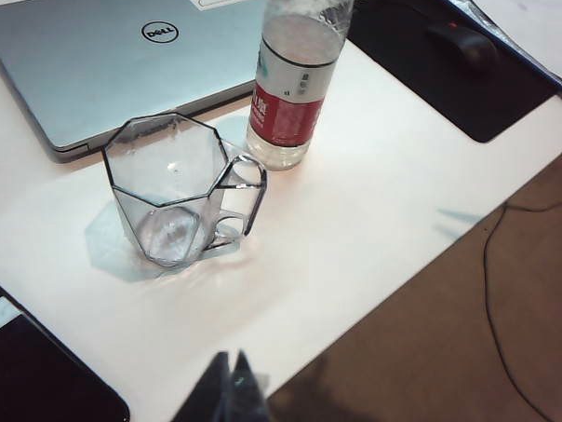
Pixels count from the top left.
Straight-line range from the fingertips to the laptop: four hundred twenty-four millimetres.
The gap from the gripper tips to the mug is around two hundred forty-nine millimetres.
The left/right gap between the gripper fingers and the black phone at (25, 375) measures one hundred forty-nine millimetres left.
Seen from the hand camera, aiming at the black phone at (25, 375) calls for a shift down.
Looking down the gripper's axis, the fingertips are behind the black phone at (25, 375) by one hundred sixteen millimetres.
